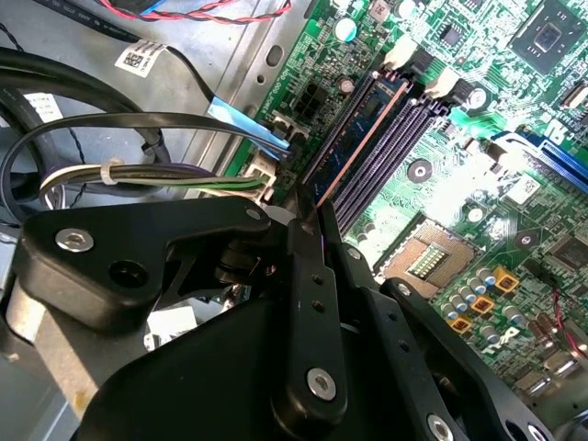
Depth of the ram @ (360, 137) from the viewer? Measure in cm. approximately 16.0 centimetres
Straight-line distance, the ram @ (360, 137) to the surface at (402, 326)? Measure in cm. approximately 9.5 centimetres
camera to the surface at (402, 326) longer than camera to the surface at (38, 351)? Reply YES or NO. YES
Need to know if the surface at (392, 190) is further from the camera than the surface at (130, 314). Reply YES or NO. YES
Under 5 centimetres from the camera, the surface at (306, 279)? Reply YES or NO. NO
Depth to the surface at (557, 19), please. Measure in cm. approximately 14.5 centimetres
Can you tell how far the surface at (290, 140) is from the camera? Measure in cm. approximately 15.9 centimetres
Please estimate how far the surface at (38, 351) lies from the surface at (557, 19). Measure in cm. approximately 20.2 centimetres
